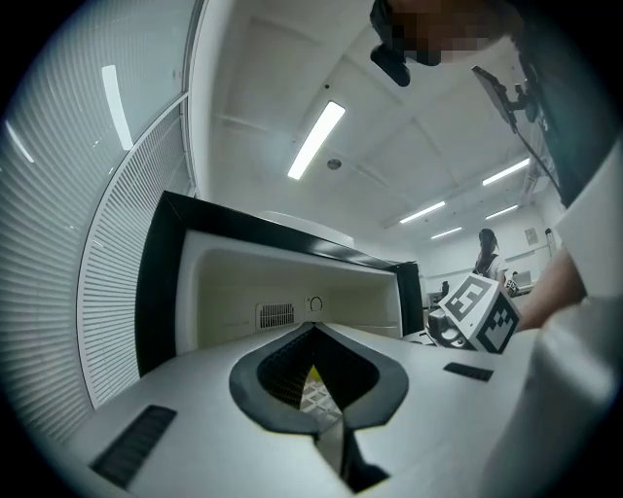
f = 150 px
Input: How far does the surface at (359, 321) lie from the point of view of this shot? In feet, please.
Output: Approximately 1.2 ft.
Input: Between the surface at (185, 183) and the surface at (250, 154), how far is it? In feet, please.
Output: I get 4.6 ft.
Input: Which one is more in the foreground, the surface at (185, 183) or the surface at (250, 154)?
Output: The surface at (185, 183).
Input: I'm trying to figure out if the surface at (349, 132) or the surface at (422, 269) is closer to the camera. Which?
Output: Pretty sure it's the surface at (349, 132).
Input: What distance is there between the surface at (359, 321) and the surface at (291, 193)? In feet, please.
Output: 10.4 ft or so.
